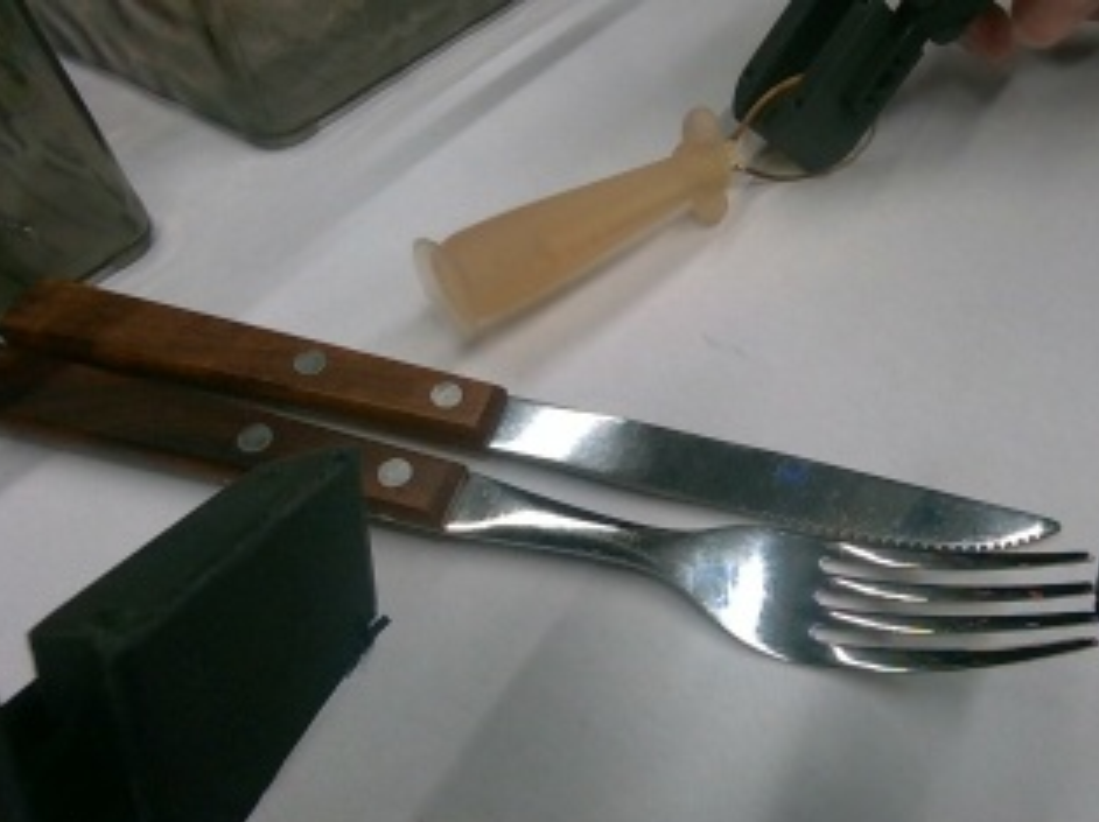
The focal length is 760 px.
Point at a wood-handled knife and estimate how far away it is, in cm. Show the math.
Position in the image: (99, 327)
Opposite edges: (16, 307), (1013, 546)
Size in pixels = √((1013 − 16)² + (546 − 307)²) = 1025 px
True size ≈ 19.4 cm
Distance from the camera = focal length × true size / size in pixels = 760 × 19.4 / 1025 = 14.4 cm
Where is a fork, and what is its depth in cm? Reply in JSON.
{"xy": [841, 603], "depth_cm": 13.0}
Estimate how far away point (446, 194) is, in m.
0.191
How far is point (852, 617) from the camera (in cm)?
12.9
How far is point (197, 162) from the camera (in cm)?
19.3
